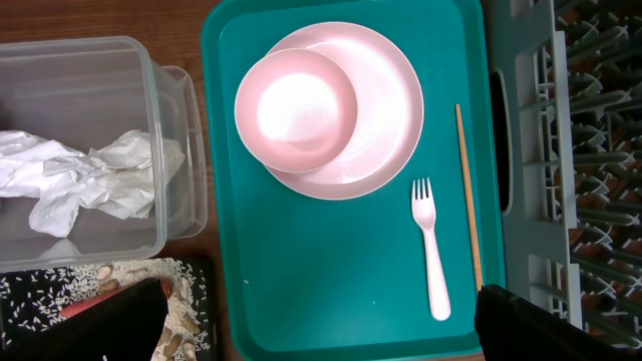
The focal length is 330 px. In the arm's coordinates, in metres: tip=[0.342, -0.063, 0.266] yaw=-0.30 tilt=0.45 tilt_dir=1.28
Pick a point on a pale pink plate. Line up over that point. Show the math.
Pale pink plate: at (386, 110)
Spot straight below the gripper: (322, 210)
Gap right in the image ≈ 0.069 m
Gap up in the image ≈ 0.110 m
Image right, in the arm's axes = (cos(yaw), sin(yaw)) = (cos(-0.30), sin(-0.30)) = (0.955, -0.296)
Image up, in the arm's axes = (-sin(yaw), cos(yaw)) = (0.296, 0.955)
Move = gap right × image right + gap up × image up = 0.069 × (0.955, -0.296) + 0.110 × (0.296, 0.955) = (0.098, 0.085) m
Goal = tip + move = (0.342, -0.063) + (0.098, 0.085) = (0.440, 0.022) m
Length of the move = √(0.098² + 0.085²) = 0.130 m
Lined up to begin with (within 0.02 m)? 0.130 ≥ 0.02, so no
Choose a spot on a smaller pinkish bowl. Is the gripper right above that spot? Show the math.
Smaller pinkish bowl: at (296, 108)
Spot straight below the gripper: (322, 210)
Gap right in the image ≈ -0.030 m
Gap up in the image ≈ 0.112 m
Image right, in the arm's axes = (cos(yaw), sin(yaw)) = (cos(-0.30), sin(-0.30)) = (0.955, -0.296)
Image up, in the arm's axes = (-sin(yaw), cos(yaw)) = (0.296, 0.955)
Move = gap right × image right + gap up × image up = -0.030 × (0.955, -0.296) + 0.112 × (0.296, 0.955) = (0.005, 0.116) m
Goal = tip + move = (0.342, -0.063) + (0.005, 0.116) = (0.347, 0.053) m
Length of the move = √(0.005² + 0.116²) = 0.116 m
Lined up (within 0.02 m)? 0.116 ≥ 0.02, so no
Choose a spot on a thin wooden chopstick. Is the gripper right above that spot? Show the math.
Thin wooden chopstick: at (468, 191)
Spot straight below the gripper: (322, 210)
Gap right in the image ≈ 0.161 m
Gap up in the image ≈ 0.025 m
Image right, in the arm's axes = (cos(yaw), sin(yaw)) = (cos(-0.30), sin(-0.30)) = (0.955, -0.296)
Image up, in the arm's axes = (-sin(yaw), cos(yaw)) = (0.296, 0.955)
Move = gap right × image right + gap up × image up = 0.161 × (0.955, -0.296) + 0.025 × (0.296, 0.955) = (0.161, -0.024) m
Goal = tip + move = (0.342, -0.063) + (0.161, -0.024) = (0.503, -0.087) m
Length of the move = √(0.161² + (-0.024)²) = 0.163 m
Lined up (within 0.02 m)? 0.163 ≥ 0.02, so no
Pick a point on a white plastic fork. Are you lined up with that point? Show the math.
White plastic fork: at (431, 250)
Spot straight below the gripper: (322, 210)
Gap right in the image ≈ 0.120 m
Gap up in the image ≈ -0.040 m
Image right, in the arm's axes = (cos(yaw), sin(yaw)) = (cos(-0.30), sin(-0.30)) = (0.955, -0.296)
Image up, in the arm's axes = (-sin(yaw), cos(yaw)) = (0.296, 0.955)
Move = gap right × image right + gap up × image up = 0.120 × (0.955, -0.296) + (-0.040) × (0.296, 0.955) = (0.103, -0.074) m
Goal = tip + move = (0.342, -0.063) + (0.103, -0.074) = (0.445, -0.137) m
Length of the move = √(0.103² + (-0.074)²) = 0.127 m
Lined up (within 0.02 m)? 0.127 ≥ 0.02, so no
